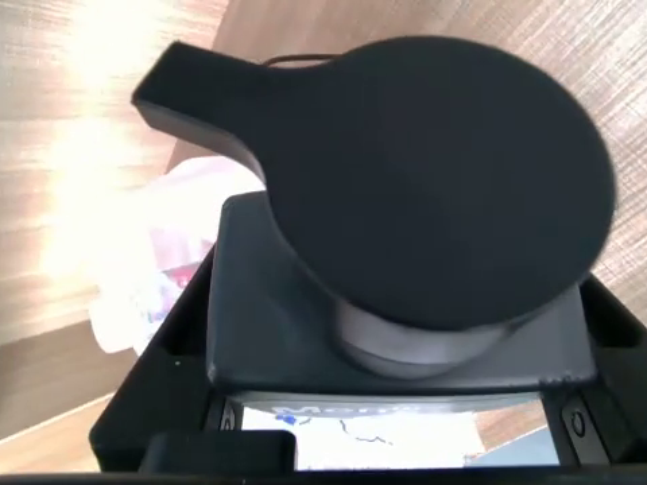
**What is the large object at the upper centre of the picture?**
It is a smooth, black, rounded piece with a straight arm projecting towards the upper left, although its exact purpose is unclear.

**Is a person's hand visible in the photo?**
No, there is no person's hand visible in the photo.

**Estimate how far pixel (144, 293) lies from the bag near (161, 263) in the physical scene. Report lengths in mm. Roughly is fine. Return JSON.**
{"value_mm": 30}

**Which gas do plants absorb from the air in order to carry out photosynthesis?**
Plants absorb carbon dioxide from the air for photosynthesis.

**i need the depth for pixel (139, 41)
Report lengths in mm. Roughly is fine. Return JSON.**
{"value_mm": 421}

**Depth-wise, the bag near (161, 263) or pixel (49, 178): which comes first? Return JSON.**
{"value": "bag near (161, 263)"}

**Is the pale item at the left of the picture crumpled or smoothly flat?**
It is crumpled.

